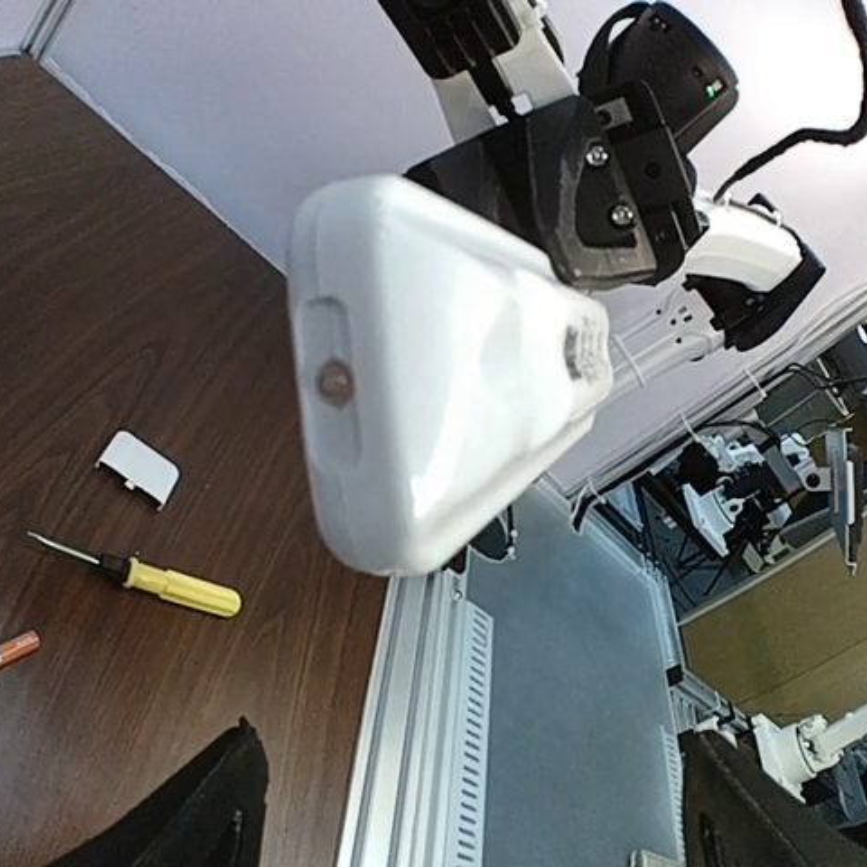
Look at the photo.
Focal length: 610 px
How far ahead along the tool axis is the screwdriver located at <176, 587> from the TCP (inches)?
Around 8.3 inches forward.
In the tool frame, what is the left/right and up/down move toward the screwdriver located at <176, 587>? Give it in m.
The in-plane displacement from the gripper axis to the screwdriver located at <176, 587> amounts to 0.185 metres to the left and 0.131 metres down.
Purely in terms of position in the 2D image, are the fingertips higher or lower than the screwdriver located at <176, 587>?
The fingertips are lower in the 2D image.
